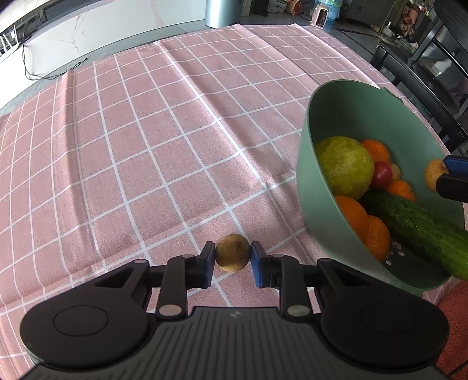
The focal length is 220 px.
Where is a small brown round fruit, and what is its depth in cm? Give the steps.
Position in the image: (233, 248)
Edge pixels: (232, 233), (232, 271)
Size in the image = 271 - 233 = 38 px
Actual size: about 2.7 cm
Distance from the camera = focal length * actual size / size in the image = 220 * 2.7 / 38 = 15.6 cm
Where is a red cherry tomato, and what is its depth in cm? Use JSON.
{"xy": [382, 170], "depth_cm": 16.8}
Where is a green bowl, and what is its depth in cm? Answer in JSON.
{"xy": [359, 111], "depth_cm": 19.7}
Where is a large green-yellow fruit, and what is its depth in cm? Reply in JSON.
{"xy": [347, 165], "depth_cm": 15.1}
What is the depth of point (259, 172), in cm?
20.1
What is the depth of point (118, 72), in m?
0.255
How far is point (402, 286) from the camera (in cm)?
9.0
